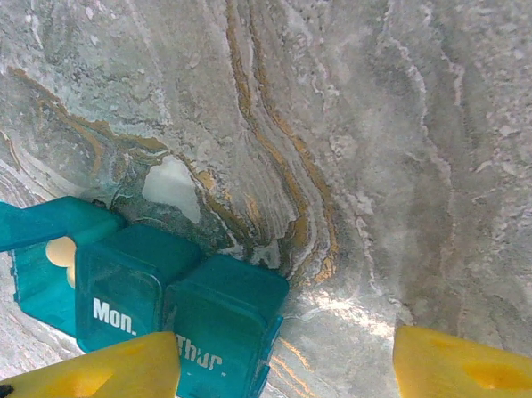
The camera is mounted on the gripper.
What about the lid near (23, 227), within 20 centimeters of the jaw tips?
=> yes
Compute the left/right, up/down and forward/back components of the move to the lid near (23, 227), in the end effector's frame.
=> left 7.5 centimeters, up 2.7 centimeters and forward 1.8 centimeters
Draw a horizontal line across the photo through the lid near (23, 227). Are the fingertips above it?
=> no
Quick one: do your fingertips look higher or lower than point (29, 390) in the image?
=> higher
